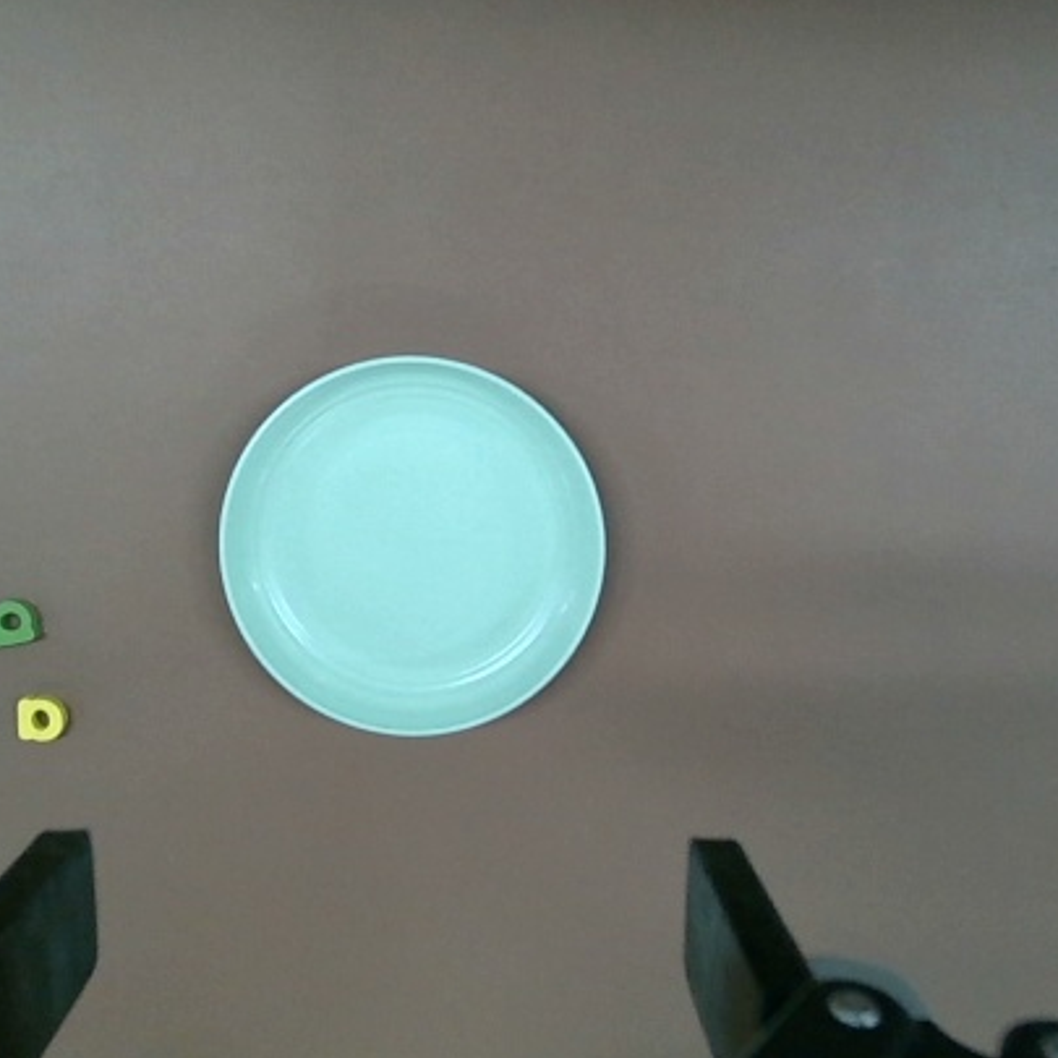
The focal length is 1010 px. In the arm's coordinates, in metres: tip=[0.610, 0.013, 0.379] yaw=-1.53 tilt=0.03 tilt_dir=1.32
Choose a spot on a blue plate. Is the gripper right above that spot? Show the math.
Blue plate: pixel (411, 513)
Spot straight below the gripper: (460, 529)
Offset right in the picture ~ -0.026 m
Offset up in the picture ~ 0.009 m
Picture right, in the arm's axes = (cos(yaw), sin(yaw)) = (cos(-1.53), sin(-1.53)) = (0.041, -0.999)
Picture up, in the arm's axes = (-sin(yaw), cos(yaw)) = (0.999, 0.041)
Move = offset right * picture right + offset up * picture up = -0.026 * (0.041, -0.999) + 0.009 * (0.999, 0.041) = (0.008, 0.026) m
Goal = tip + move = (0.610, 0.013) + (0.008, 0.026) = (0.618, 0.039) m
Length of the move = sqrt(0.008**2 + 0.026**2) = 0.027 m
Lined up (within 0.02 m)? 0.027 >= 0.02, so no
